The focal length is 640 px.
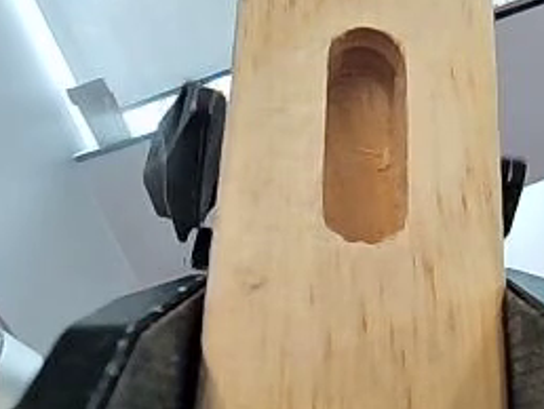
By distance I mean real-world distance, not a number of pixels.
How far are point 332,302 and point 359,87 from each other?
0.038 meters

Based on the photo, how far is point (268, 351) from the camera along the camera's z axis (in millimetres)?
81

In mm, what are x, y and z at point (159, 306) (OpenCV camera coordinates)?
(-14, 13, 81)

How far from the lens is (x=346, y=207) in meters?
0.095

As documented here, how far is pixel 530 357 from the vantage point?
0.245ft

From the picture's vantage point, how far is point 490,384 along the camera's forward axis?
0.078 m

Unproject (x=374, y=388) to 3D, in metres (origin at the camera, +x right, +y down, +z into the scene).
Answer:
(0.013, 0.023, 0.078)

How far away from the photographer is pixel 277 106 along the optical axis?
0.095 meters

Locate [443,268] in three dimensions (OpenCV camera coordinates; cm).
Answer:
(2.3, 0.9, 8.3)

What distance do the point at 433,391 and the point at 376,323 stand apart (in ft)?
0.037

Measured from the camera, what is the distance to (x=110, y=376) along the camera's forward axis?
0.216 ft

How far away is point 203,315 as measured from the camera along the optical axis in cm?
8.5

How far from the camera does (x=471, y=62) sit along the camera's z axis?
0.096 meters

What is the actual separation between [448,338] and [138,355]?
3.9 centimetres

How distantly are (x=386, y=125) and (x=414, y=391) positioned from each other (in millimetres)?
42

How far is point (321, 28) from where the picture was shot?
9.9 centimetres
